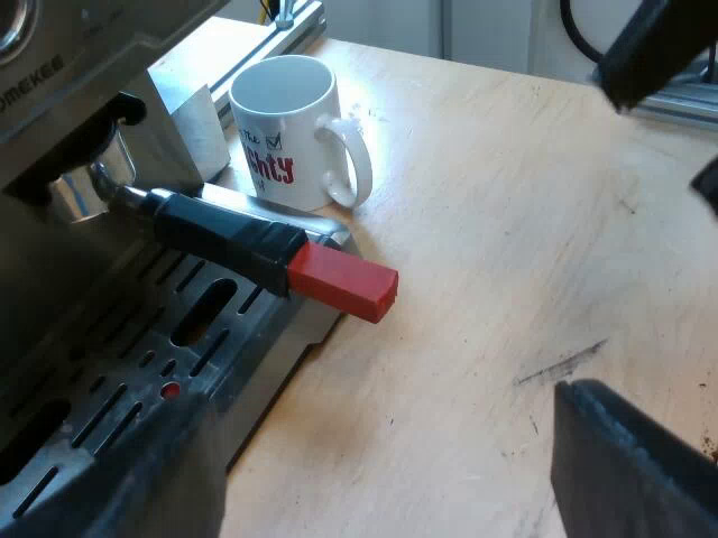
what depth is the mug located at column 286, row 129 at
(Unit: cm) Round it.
Roughly 49 centimeters

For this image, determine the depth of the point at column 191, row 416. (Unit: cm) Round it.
Roughly 10 centimeters

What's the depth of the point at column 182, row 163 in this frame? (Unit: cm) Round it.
Roughly 48 centimeters

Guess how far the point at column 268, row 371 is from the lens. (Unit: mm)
Roughly 398 millimeters

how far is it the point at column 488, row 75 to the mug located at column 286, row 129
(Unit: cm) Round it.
Roughly 26 centimeters

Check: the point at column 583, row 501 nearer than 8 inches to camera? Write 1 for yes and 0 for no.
1

